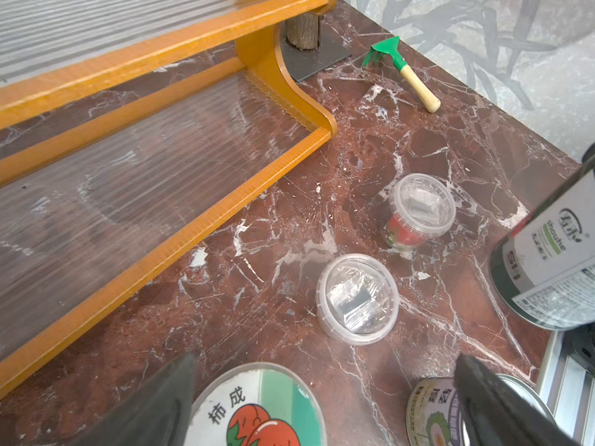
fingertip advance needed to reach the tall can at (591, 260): 49 mm
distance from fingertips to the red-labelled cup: 226 mm
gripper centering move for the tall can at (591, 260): 136 mm to the right; 10 mm up
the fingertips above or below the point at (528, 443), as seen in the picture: above
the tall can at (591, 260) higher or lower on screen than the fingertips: higher
